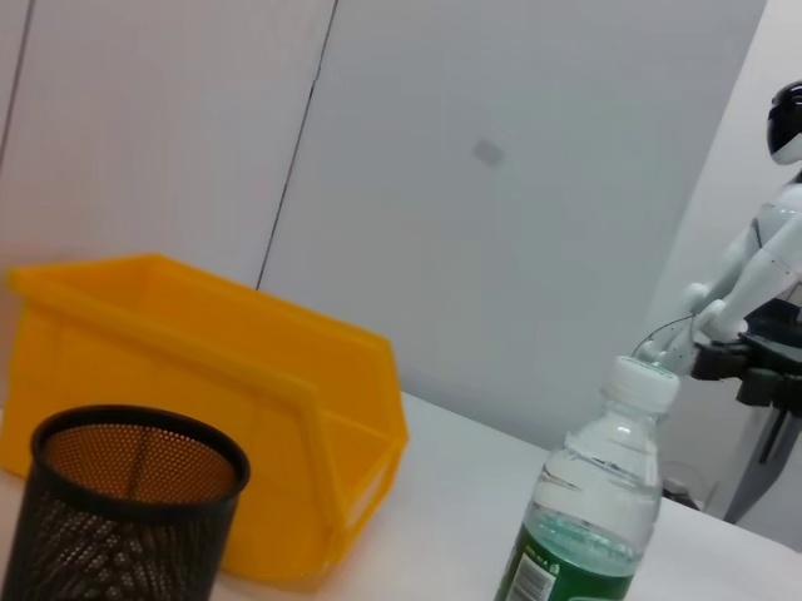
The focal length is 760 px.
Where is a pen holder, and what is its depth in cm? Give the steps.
Position in the image: (127, 512)
Opposite edges: (23, 493), (227, 534)
Apparent size = √((227 - 23)² + (534 - 493)²) = 208 px
True size ≈ 7.6 cm
Depth = focal length · true size / apparent size = 760 · 7.6 / 208 = 27.8 cm
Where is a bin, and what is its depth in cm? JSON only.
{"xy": [213, 377], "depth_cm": 39.1}
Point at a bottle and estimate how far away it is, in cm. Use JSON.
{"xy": [590, 502], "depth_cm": 35.2}
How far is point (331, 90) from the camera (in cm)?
80.4
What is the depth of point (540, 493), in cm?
36.8
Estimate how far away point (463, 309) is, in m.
0.799
